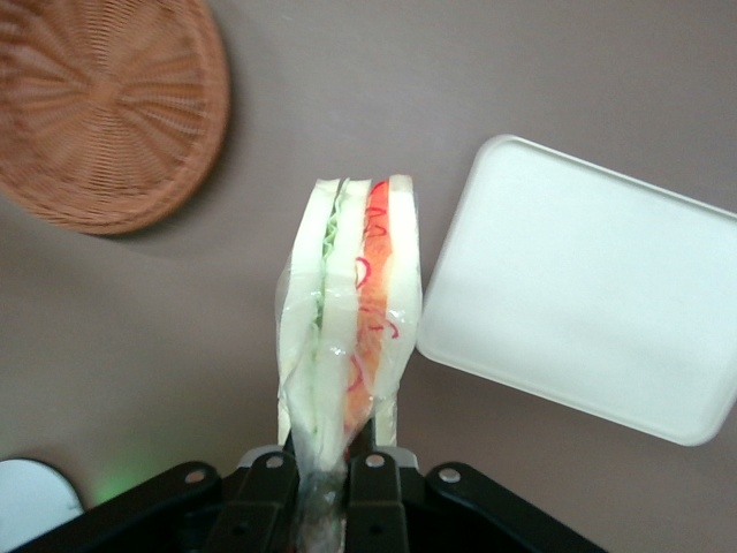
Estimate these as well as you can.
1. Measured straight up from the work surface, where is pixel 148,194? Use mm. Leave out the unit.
21
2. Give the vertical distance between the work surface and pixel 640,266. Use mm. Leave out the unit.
0
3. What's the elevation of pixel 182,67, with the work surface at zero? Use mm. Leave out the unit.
17
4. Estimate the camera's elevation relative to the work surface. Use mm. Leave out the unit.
513
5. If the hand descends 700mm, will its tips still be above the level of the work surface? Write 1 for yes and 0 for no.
0
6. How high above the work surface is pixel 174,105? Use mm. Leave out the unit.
16
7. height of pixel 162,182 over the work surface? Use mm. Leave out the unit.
20
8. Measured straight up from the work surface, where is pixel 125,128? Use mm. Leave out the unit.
15
